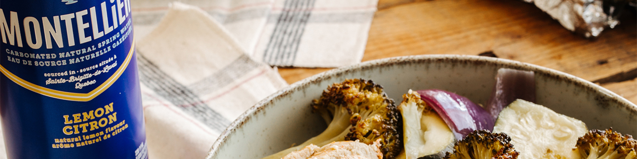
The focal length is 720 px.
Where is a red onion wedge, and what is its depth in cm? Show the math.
Position in the image: (458, 112)
Endpoints: (418, 90), (492, 130)
Span in the image = √((492 − 418)² + (130 − 90)²) = 84 px
Physical span ≈ 4.6 cm
Distance from the camera = focal length × physical span ÷ span in the image = 720 × 4.6 ÷ 84 = 39.4 cm
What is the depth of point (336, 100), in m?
0.403
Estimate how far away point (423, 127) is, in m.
0.392
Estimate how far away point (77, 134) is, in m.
0.348
